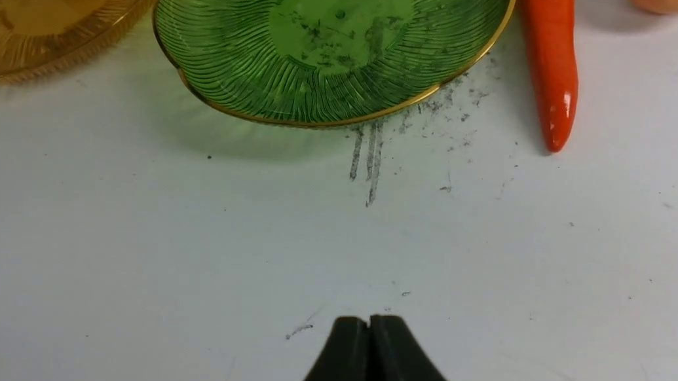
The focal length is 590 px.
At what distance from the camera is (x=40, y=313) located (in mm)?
376

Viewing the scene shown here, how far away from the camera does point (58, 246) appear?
398 mm

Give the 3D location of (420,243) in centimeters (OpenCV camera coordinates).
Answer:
(4.8, 3.2, 35.1)

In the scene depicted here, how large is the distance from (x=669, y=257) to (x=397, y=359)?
283mm

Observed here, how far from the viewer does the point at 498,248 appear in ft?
1.12

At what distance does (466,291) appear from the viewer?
0.33 meters

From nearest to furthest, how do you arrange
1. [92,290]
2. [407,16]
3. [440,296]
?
[440,296] → [92,290] → [407,16]

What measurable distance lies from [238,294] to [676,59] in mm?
312

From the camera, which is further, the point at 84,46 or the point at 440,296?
the point at 84,46

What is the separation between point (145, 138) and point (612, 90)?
31.6 cm

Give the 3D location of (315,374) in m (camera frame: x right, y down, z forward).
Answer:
(-0.004, 0.028, 0.091)

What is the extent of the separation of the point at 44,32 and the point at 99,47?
6.5 cm

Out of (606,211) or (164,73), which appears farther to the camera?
(164,73)

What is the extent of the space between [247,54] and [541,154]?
8.51 inches

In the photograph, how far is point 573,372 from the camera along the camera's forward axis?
0.993ft

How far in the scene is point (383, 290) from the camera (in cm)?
34.2

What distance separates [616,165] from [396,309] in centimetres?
15.6

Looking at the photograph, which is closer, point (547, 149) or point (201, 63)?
point (547, 149)

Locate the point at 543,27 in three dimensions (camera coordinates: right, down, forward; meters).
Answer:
(0.128, -0.102, 0.373)

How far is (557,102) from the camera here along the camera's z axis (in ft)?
1.18

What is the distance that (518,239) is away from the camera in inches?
13.43

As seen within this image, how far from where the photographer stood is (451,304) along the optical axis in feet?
1.08

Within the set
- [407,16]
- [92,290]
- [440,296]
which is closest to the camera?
[440,296]
